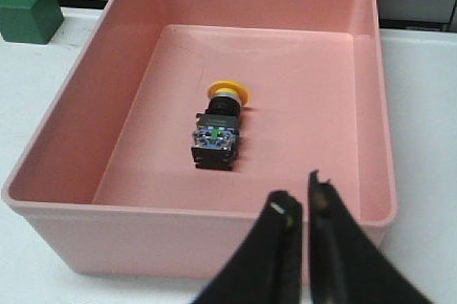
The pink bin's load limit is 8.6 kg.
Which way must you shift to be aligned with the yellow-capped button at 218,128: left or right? Left for the yellow-capped button at 218,128.
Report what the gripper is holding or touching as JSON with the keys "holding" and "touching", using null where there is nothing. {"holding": null, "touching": null}
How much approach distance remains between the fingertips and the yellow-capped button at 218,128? 0.300 meters.
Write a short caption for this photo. Yellow-capped button in a pink bin
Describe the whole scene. A pink, open-topped rectangular bin sits on a white surface, with a black component that has a round yellow cap lying inside it. Blurry dark gripper fingers reach in from the bottom of the view. Part of a green object is visible at the upper left.
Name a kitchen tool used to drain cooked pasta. A colander
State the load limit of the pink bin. 8.6 kg
